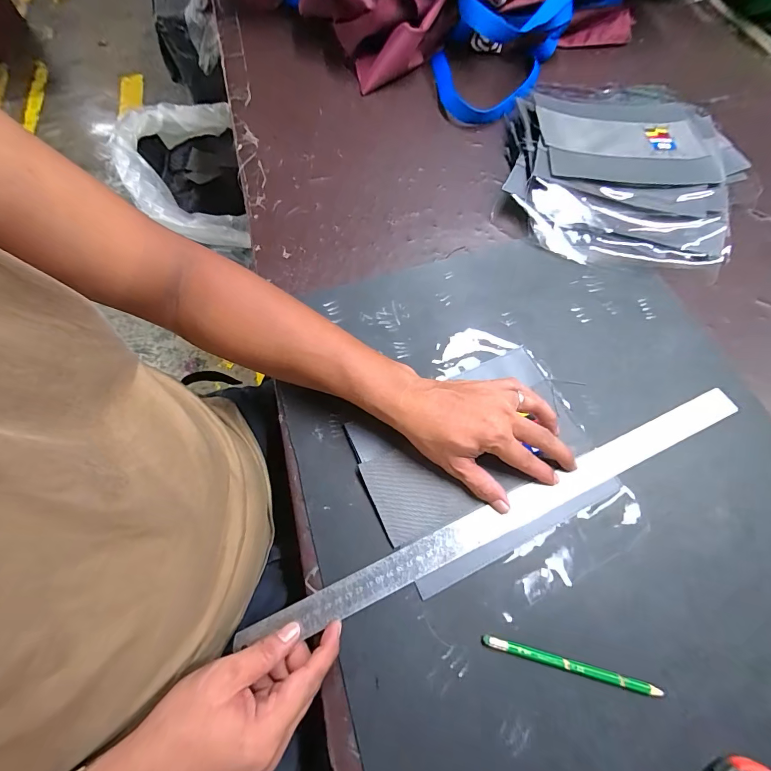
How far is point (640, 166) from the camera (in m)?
0.49
